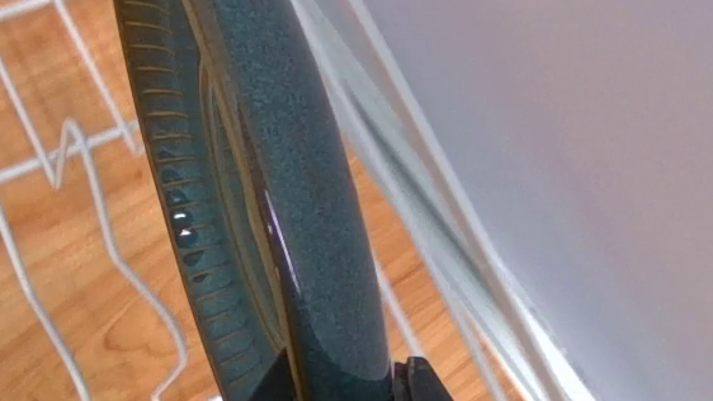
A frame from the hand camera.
Query: Let me know the depth of the point at column 660, row 225. A rough figure will do.
Result: 29cm
Query: Do you think the point at column 281, row 41 or the point at column 381, row 76 is closer to the camera?
Result: the point at column 281, row 41
Query: How far is it from the point at column 607, row 270 over to the point at column 463, row 55? A rough figure will do.
Result: 10cm
Query: The point at column 281, row 41 is how far from the point at column 381, row 76? A rough figure will do.
Result: 27cm
Query: depth of the point at column 607, row 270
A rough figure will do.
Result: 33cm
Query: I'd like the distance from the camera to the point at column 505, row 175. A rough figure will do.
Result: 35cm
